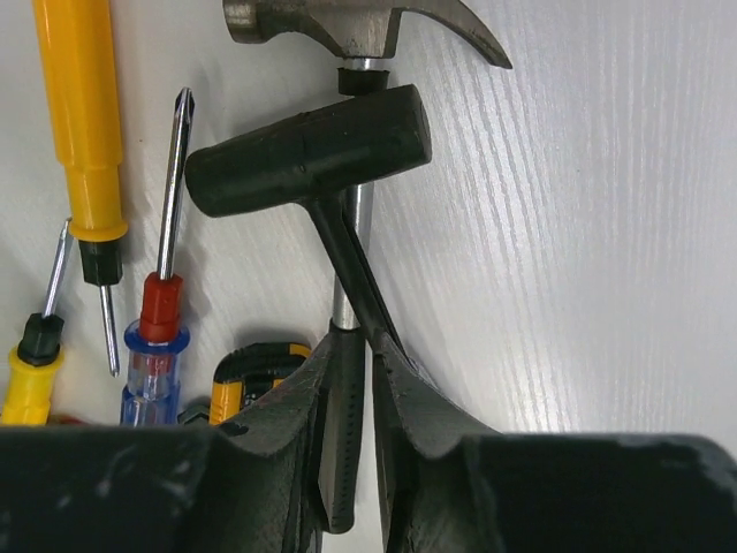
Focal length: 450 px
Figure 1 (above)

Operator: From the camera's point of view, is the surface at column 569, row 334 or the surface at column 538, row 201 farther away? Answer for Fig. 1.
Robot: The surface at column 569, row 334.
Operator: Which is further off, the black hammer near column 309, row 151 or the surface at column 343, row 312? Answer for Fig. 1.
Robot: The surface at column 343, row 312.
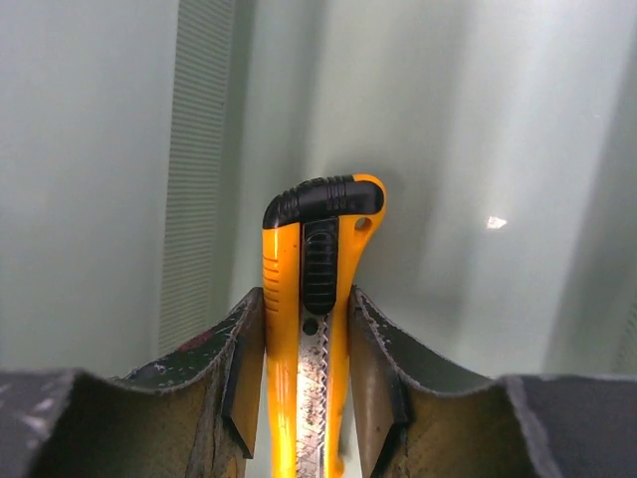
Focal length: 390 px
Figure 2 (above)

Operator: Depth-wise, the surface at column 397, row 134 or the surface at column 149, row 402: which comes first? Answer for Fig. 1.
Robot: The surface at column 397, row 134.
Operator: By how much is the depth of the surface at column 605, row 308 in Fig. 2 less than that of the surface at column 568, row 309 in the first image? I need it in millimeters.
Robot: 74mm.
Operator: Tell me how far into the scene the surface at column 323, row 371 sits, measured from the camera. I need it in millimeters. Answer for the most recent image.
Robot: ~131mm.
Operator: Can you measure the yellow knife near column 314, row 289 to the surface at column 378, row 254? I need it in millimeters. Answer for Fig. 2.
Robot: ~30mm.
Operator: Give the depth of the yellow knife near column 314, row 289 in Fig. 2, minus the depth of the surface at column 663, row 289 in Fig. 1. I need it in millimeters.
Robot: -55mm.
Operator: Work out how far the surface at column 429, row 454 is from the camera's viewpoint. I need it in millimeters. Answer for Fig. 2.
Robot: ~57mm.
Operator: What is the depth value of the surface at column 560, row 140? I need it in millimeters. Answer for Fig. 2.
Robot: ~111mm.
